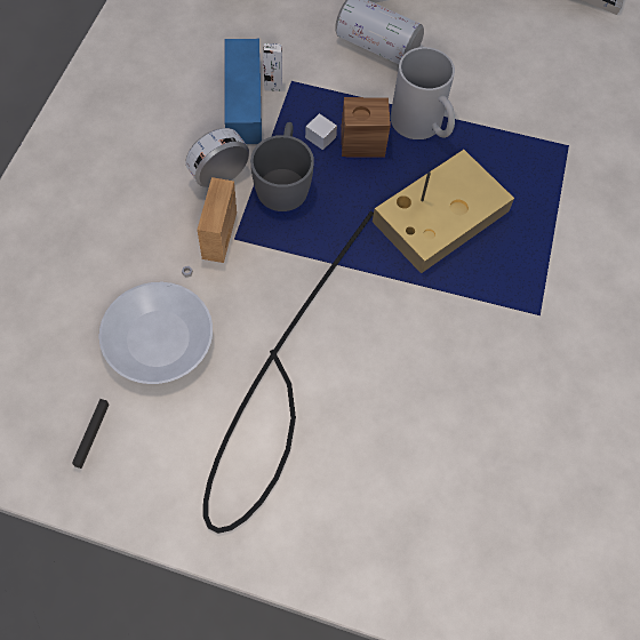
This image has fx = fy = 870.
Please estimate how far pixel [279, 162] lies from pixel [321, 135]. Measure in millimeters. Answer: 73 mm
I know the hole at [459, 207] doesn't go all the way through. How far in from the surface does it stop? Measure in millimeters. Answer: 7 mm
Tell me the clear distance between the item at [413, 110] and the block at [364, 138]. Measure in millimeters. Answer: 16 mm
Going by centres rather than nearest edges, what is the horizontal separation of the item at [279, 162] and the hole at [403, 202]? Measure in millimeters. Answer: 171 mm
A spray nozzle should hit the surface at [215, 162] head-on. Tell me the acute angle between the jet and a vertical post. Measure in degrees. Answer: 89°
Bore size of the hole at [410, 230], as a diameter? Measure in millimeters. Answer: 13 mm
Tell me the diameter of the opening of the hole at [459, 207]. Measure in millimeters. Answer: 26 mm
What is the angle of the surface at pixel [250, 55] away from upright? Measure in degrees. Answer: 90°
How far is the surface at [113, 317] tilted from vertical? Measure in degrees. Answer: 52°
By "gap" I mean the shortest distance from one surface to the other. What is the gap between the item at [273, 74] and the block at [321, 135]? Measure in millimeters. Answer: 84 mm
